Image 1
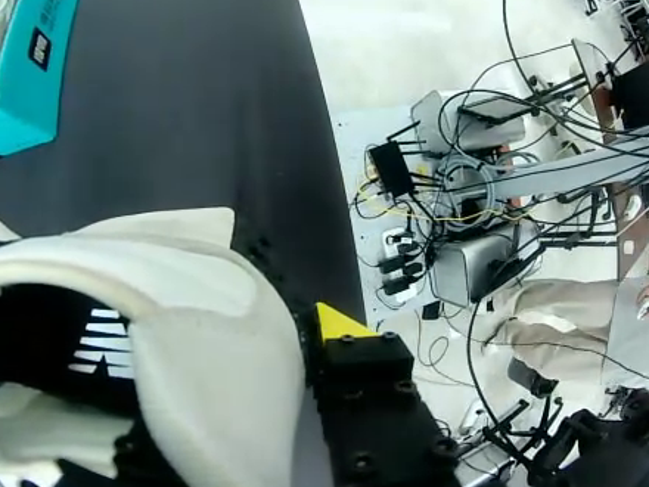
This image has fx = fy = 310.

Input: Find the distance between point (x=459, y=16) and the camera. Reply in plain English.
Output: Estimated at 133.2 centimetres.
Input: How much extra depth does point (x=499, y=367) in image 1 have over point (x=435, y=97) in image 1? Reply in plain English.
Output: Close to 53.0 centimetres.
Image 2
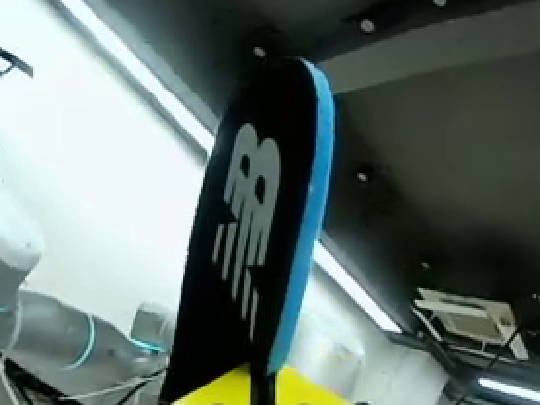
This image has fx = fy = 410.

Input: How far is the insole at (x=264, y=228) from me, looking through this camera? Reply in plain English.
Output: That's 12.3 centimetres.
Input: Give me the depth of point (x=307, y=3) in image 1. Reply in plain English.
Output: 113.2 centimetres.
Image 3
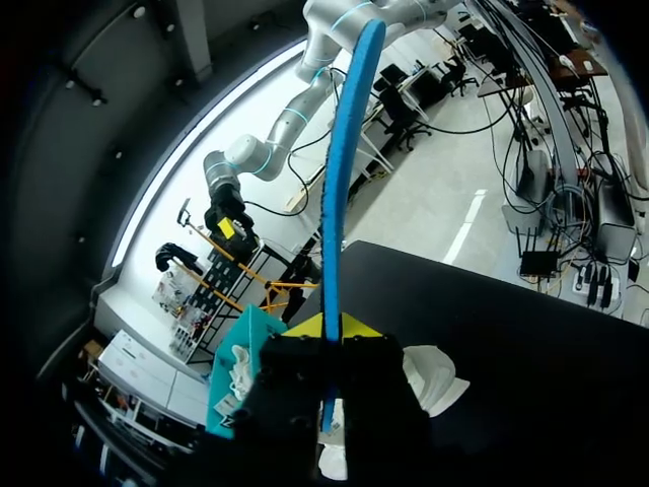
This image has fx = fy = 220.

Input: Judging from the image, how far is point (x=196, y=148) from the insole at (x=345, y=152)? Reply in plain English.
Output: Roughly 341.6 centimetres in a straight line.
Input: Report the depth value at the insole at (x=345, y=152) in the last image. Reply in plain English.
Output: That's 7.5 centimetres.
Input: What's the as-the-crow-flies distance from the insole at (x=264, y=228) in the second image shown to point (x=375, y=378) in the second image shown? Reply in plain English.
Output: Looks like 501.2 centimetres.
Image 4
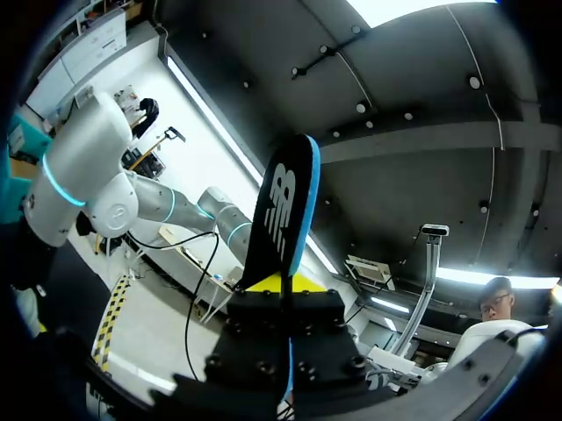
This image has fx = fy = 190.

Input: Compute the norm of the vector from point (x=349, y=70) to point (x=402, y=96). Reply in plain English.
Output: 66.2 centimetres or so.
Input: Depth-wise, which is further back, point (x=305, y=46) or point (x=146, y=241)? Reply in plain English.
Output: It's point (x=146, y=241).
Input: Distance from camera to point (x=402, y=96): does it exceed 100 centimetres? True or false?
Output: true
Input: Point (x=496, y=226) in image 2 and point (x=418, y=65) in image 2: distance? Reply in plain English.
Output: 184.1 centimetres or so.
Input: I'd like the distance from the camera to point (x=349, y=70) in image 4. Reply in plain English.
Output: 160.2 centimetres from the camera.
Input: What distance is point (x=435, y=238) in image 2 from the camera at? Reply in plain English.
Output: Estimated at 385.6 centimetres.
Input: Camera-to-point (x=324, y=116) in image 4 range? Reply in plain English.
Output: Estimated at 236.6 centimetres.
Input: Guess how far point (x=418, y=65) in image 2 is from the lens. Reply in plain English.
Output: Roughly 205.4 centimetres.
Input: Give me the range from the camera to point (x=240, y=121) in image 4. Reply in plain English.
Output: 289.8 centimetres from the camera.
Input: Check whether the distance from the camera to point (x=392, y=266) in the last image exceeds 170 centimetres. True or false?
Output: true
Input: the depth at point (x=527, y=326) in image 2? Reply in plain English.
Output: Its depth is about 366.7 centimetres.
